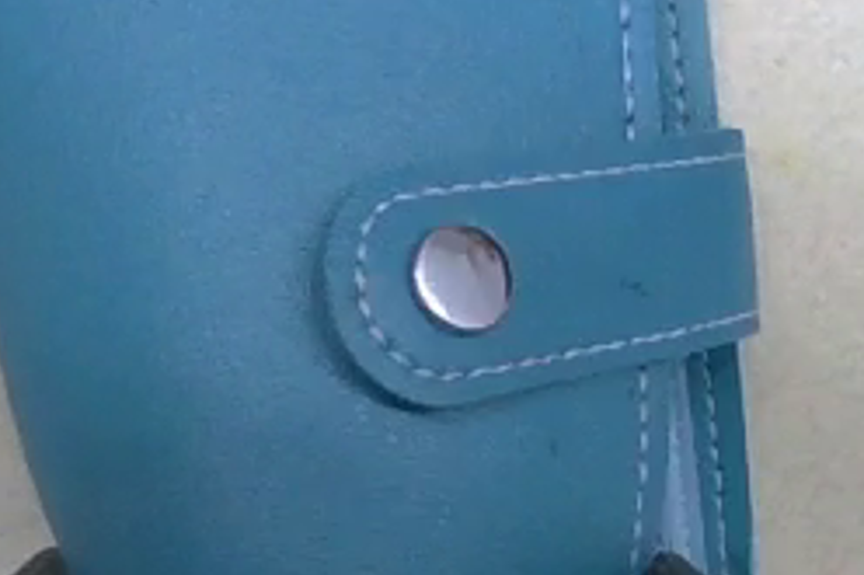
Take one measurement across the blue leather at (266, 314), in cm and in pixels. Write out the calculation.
Actual size ≈ 7.1 cm
Opposite edges: (3, 360), (751, 232)
Size in pixels = √((751 - 3)² + (360 - 232)²) = 759 px
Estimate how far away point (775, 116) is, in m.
0.15
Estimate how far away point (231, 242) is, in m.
0.12
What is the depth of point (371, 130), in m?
0.12
